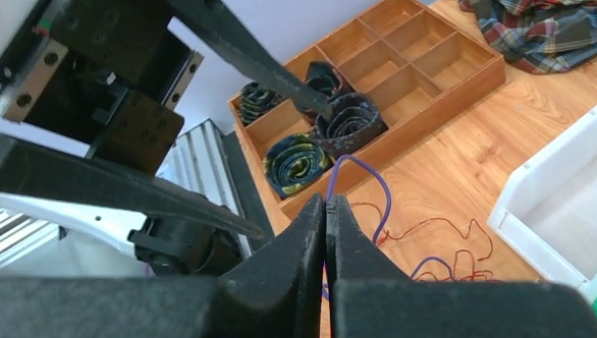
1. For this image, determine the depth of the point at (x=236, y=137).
76.9 centimetres
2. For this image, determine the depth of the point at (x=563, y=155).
41.0 centimetres
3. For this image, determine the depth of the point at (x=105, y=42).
19.8 centimetres
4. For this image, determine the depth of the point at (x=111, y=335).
3.3 centimetres
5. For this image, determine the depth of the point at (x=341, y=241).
9.9 centimetres
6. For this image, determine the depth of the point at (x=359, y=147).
54.5 centimetres
